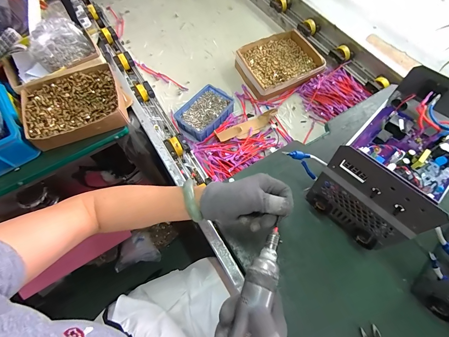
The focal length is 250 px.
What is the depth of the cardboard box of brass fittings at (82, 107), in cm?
60.1
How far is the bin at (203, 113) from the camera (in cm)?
68.8
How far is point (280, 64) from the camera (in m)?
0.73
